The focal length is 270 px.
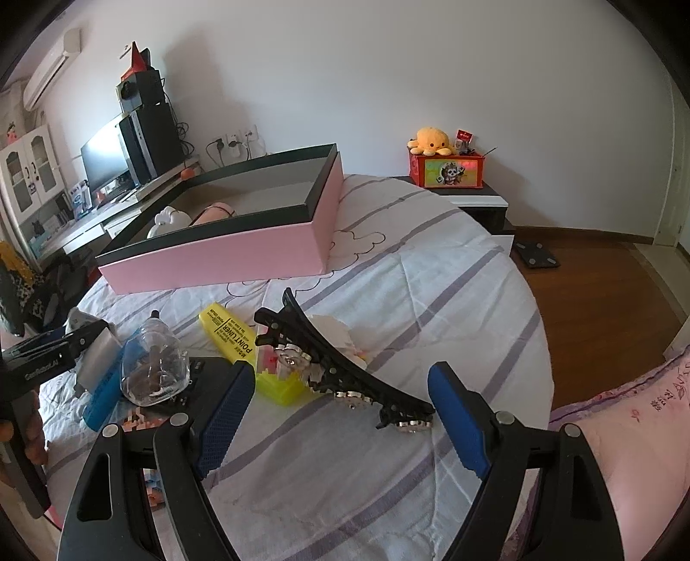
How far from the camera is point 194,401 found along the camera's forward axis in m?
0.124

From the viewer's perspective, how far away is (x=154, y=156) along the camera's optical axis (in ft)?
2.832

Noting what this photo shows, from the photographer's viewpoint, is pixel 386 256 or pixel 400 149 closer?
pixel 386 256

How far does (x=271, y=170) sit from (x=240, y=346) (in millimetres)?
316

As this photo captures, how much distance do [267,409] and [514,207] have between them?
166.4 cm

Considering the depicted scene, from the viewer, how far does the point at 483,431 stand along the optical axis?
0.063 metres

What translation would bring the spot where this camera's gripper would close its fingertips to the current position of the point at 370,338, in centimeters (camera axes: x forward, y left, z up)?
(2.4, -1.7, 1.2)

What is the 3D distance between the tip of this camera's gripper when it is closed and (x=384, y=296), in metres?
0.066

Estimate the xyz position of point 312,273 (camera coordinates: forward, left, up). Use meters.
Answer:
(0.208, 0.021, 0.017)

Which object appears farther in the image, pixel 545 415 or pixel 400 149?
pixel 400 149

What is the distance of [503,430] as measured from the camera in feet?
0.204

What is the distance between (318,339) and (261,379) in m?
0.043

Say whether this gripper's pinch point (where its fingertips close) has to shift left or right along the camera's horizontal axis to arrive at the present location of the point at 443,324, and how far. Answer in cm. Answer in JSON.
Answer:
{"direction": "right", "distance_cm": 6.1}

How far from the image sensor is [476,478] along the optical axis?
0.083 metres

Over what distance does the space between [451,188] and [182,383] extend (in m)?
1.216

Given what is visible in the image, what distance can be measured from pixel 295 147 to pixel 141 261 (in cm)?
116.6

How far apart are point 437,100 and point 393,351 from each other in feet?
4.303

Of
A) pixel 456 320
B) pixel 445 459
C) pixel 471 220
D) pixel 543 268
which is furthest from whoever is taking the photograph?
pixel 543 268

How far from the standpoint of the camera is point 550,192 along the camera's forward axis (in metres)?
1.148

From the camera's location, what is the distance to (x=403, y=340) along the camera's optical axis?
0.148m

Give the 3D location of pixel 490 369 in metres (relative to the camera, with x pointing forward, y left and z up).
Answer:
(0.122, -0.081, -0.040)

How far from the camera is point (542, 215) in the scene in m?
1.263

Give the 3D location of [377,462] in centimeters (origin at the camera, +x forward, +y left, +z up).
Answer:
(10.0, -1.7, -7.3)

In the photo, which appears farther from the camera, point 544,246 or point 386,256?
point 544,246

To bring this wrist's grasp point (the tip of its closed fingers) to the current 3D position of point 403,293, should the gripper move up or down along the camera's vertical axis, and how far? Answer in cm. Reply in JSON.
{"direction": "up", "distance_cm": 3.8}

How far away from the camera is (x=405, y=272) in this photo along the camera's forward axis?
0.625 ft

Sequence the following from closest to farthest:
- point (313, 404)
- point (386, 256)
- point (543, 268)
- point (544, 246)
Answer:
1. point (313, 404)
2. point (386, 256)
3. point (543, 268)
4. point (544, 246)
